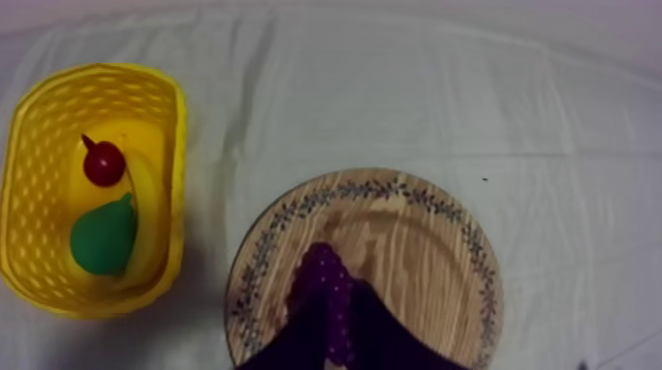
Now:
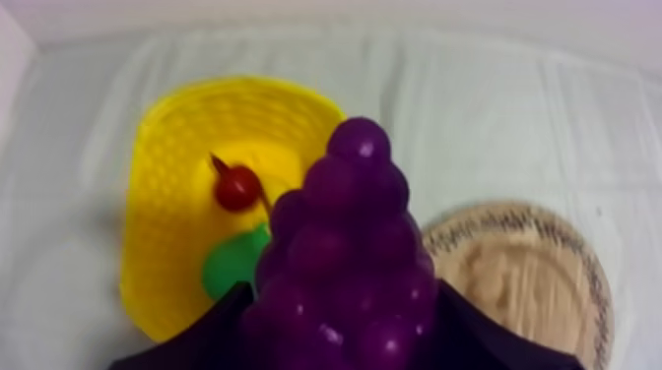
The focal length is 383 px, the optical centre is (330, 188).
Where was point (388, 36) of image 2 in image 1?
[258, 17]
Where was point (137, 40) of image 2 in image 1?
[36, 36]
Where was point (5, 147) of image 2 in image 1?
out of view
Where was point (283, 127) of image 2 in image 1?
[145, 106]
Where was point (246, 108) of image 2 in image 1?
[111, 90]
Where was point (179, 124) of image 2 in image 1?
[52, 107]
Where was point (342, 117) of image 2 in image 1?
[185, 90]
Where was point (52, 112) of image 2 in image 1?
out of view
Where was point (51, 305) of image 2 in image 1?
out of view
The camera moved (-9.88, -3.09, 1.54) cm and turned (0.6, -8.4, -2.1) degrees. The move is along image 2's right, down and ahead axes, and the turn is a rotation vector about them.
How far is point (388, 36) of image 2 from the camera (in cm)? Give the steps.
Same point in image 1: (258, 17)
Lens distortion: too large to triangulate
Depth by eye: about 49.1 cm
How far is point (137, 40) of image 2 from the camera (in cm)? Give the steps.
Same point in image 1: (36, 36)
Lens distortion: too large to triangulate
Depth by eye: about 47.1 cm
